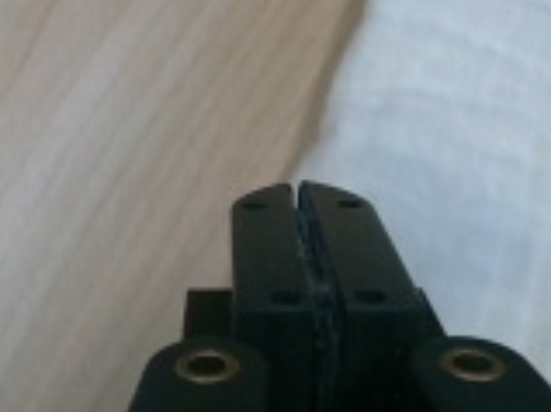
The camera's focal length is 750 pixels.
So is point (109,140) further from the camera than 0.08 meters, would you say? Yep
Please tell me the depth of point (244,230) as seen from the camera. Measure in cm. 10.1 centimeters or so.
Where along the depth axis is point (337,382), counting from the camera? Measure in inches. Its depth is about 3.3 inches.
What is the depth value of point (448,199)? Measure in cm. 14.7 centimeters from the camera.
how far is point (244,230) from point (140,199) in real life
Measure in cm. Estimated: 5.8 centimeters.
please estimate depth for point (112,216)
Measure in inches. 6.0 inches.
